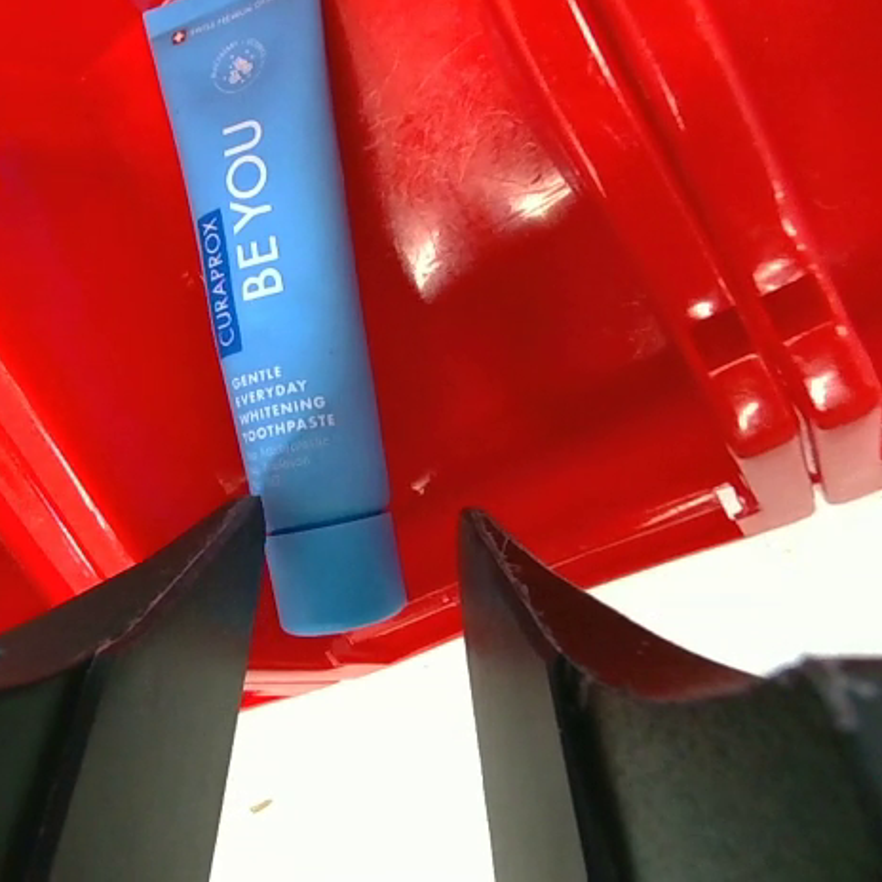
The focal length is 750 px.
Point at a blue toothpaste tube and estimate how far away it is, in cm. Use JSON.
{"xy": [240, 56], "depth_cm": 15.7}
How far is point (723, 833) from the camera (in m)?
0.040
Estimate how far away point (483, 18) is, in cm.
16.0
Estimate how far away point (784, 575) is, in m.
0.191
